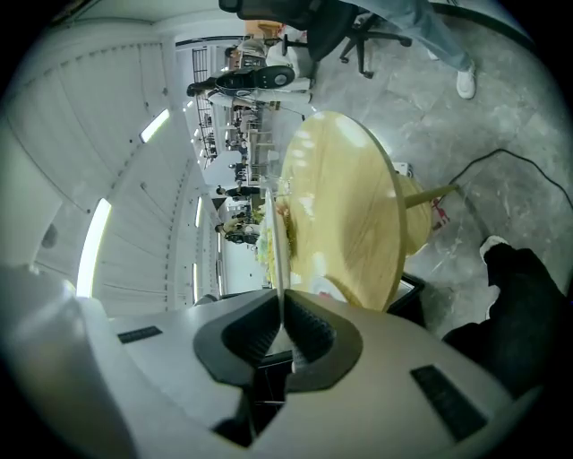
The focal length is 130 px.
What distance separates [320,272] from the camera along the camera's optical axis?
275mm

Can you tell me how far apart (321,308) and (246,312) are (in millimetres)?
45

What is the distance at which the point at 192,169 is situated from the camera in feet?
12.382

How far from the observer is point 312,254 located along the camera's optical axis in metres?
0.315

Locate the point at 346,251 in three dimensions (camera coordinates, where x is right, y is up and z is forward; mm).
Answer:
(92, -38, 193)

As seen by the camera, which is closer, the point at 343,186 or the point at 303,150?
the point at 343,186

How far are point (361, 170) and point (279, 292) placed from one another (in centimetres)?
16.6

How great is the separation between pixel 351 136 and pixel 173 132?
4.530 metres

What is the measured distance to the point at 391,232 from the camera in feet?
0.384

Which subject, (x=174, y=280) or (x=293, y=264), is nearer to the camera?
(x=293, y=264)

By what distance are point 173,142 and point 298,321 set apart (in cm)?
454.6

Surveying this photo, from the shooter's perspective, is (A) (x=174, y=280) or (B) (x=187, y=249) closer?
(A) (x=174, y=280)

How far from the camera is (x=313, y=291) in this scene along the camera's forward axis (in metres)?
0.289

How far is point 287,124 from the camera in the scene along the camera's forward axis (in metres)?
2.205

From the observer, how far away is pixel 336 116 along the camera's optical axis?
17.8cm

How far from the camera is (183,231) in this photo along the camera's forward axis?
3.356 metres

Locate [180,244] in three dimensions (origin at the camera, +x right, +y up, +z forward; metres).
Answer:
(-2.834, -0.484, 3.105)
